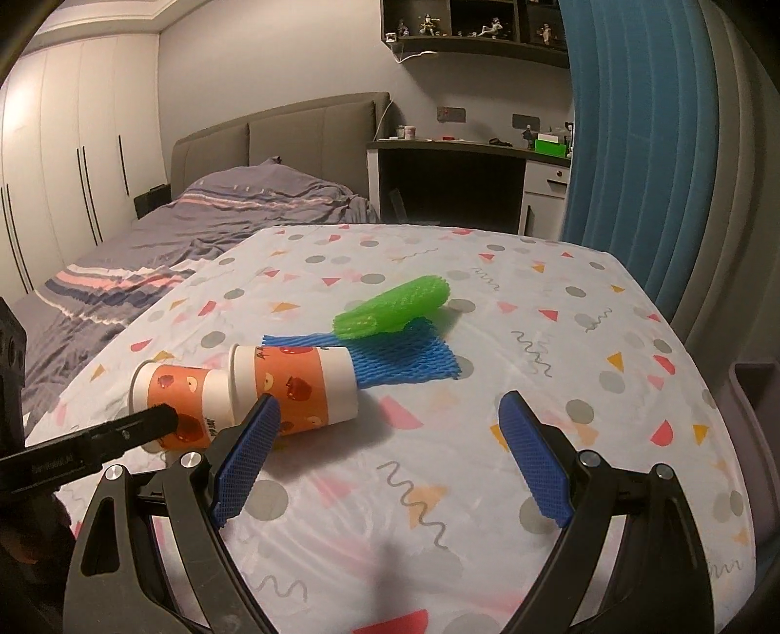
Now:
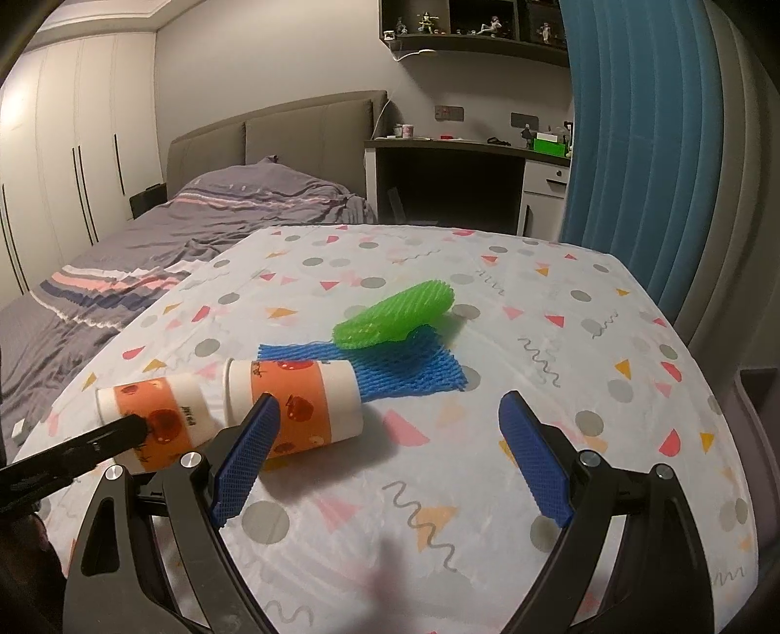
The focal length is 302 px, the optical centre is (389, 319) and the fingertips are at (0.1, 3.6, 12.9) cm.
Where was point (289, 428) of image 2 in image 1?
[288, 407]
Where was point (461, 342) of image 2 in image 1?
[455, 334]
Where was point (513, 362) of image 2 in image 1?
[506, 353]
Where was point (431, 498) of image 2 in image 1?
[423, 478]
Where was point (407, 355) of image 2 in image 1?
[403, 345]
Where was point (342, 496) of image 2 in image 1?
[338, 475]
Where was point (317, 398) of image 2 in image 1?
[315, 382]
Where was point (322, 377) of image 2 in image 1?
[320, 362]
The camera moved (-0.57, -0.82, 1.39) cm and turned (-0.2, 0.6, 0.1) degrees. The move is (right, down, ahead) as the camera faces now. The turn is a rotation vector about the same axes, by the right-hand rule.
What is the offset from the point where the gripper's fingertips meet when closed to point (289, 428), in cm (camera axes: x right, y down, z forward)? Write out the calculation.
Same point in image 1: (288, 407)
Lens distortion: too large to triangulate
Estimated depth ≈ 15.4 cm
Right of the camera ≈ -5.6 cm
Down from the camera ≈ 6.0 cm
From the fingertips = (right, down, depth) - fingertips = (-5.6, 6.0, 15.4) - (0.1, 3.6, 12.9) = (-5.7, 2.4, 2.5) cm
Would closing now pinch that exact spot? no
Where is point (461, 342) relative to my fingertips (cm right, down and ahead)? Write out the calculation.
Same point in image 1: (455, 334)
Lens distortion: small
Without the rotation = (455, 334) rotated by (0.2, -0.6, -0.1) degrees = (452, 333)
Parallax in x = 452 - 461 = -9 px, too small to triangulate
Estimated depth ≈ 28.1 cm
Right of the camera ≈ 6.9 cm
Down from the camera ≈ 2.2 cm
From the fingertips = (right, down, depth) - fingertips = (6.9, 2.2, 28.1) - (0.1, 3.6, 12.9) = (6.8, -1.4, 15.2) cm
Would closing now pinch that exact spot? no
